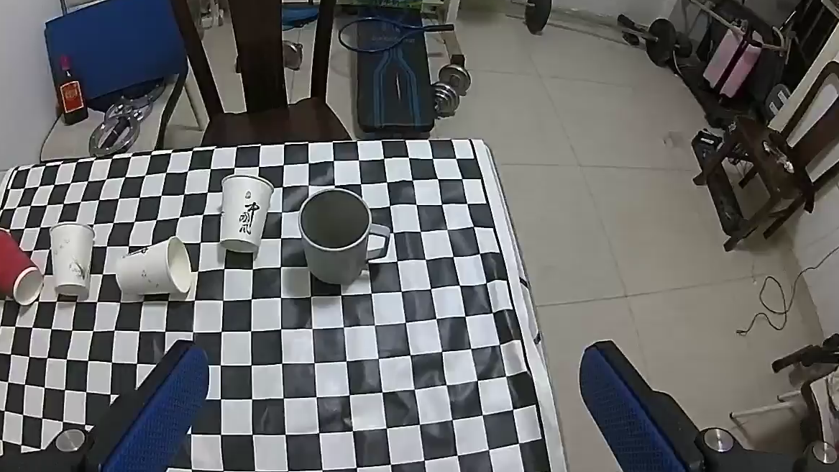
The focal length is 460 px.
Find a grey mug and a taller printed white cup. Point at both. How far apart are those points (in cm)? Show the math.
Grey mug: pixel (335, 220), depth ≈ 46.5 cm
Taller printed white cup: pixel (72, 239), depth ≈ 40.5 cm
Difference across the image ≈ 28.1 cm
Depth difference = 46.5 − 40.5 = 6.0 cm
Straight-line distance = √(difference across the image² + depth difference²) = √(28.1² + 6.0²) = 28.7 cm
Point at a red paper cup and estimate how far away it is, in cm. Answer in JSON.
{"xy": [0, 260], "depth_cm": 36.9}
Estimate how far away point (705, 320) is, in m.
1.42
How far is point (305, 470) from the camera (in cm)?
34.3
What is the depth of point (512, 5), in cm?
233.2
